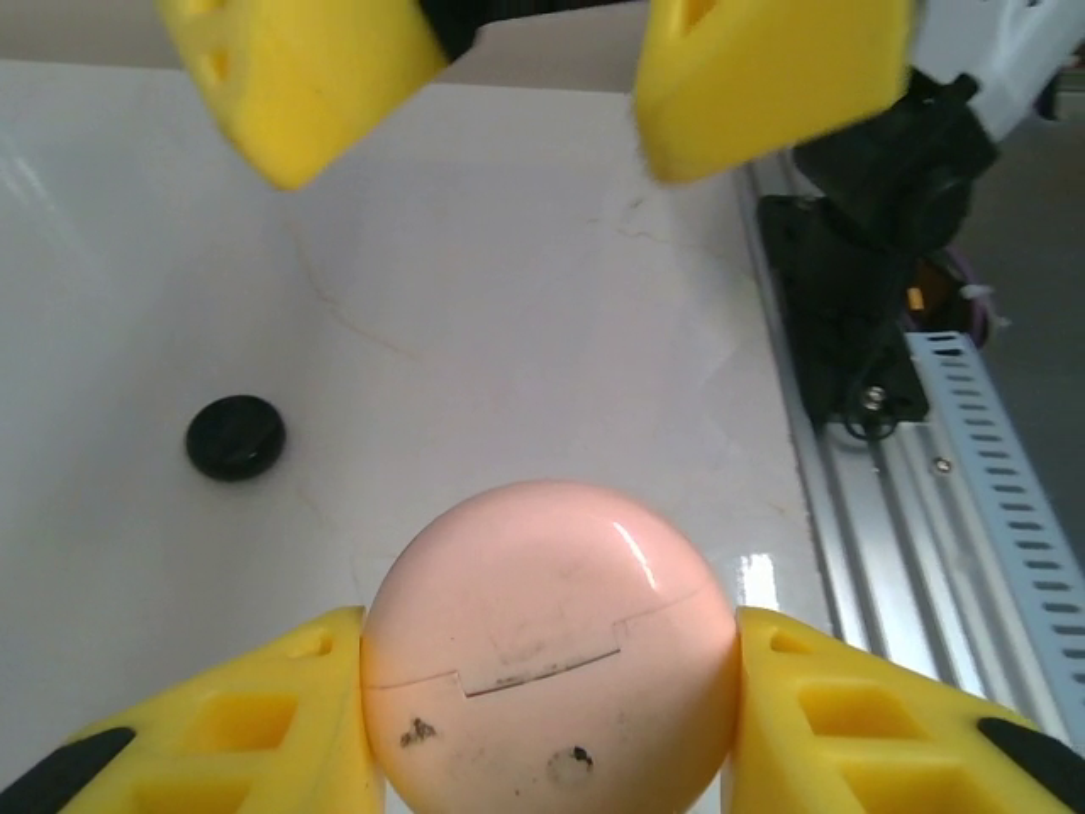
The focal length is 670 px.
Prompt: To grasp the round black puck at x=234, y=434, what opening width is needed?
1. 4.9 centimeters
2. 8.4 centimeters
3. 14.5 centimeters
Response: 1. 4.9 centimeters

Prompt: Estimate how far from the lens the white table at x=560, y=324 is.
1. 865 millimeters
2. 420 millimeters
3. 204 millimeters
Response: 2. 420 millimeters

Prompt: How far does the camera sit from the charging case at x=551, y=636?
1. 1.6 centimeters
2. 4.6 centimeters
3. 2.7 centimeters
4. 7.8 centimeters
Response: 4. 7.8 centimeters

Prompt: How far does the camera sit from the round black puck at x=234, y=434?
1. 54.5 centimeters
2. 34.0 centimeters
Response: 2. 34.0 centimeters

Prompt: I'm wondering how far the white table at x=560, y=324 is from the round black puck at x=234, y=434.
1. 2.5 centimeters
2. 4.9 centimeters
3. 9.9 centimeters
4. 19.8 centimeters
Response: 4. 19.8 centimeters

